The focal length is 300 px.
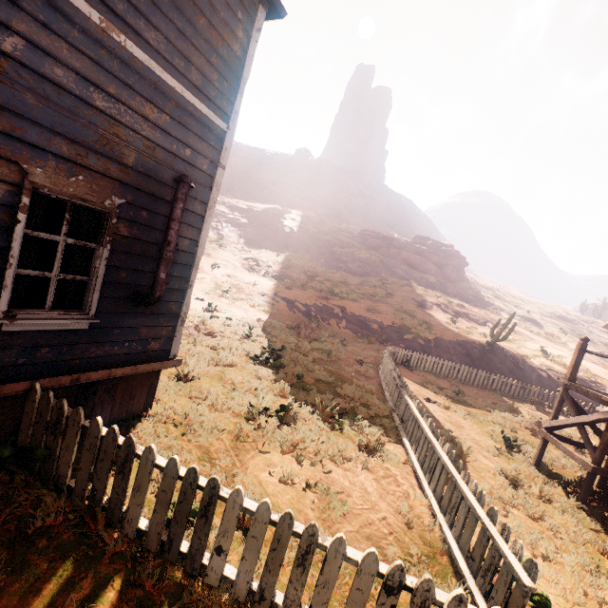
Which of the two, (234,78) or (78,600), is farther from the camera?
(234,78)

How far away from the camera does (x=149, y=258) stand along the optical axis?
4.47 m

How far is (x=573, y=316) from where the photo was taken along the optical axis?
5138 cm

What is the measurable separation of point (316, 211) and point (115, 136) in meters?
57.5

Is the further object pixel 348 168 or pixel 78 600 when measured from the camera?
pixel 348 168

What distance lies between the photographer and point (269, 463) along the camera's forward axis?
499 centimetres

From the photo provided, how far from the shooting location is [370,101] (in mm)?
79312

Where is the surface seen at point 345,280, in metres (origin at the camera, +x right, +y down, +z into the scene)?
(4.16, -2.34, 30.58)

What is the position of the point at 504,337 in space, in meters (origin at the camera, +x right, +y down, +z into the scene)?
(12.61, 2.12, 19.08)

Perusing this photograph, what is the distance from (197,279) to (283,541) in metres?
21.2

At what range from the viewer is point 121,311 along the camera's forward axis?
14.1 ft

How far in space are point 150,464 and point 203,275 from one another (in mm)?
21495

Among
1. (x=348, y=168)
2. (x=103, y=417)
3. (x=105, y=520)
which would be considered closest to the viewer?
(x=105, y=520)

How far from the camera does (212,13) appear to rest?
165 inches

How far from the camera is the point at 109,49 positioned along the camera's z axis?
10.9 feet

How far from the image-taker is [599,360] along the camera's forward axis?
3072 cm

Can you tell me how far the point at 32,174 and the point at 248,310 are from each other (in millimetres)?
16275

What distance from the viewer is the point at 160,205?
436 cm

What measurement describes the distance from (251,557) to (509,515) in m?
4.88

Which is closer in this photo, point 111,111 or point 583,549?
point 111,111

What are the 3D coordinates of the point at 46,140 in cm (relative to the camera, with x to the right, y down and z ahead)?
(-262, -166, 308)

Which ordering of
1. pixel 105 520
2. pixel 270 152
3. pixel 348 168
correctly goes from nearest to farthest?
pixel 105 520 → pixel 270 152 → pixel 348 168

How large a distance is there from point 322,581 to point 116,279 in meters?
4.13
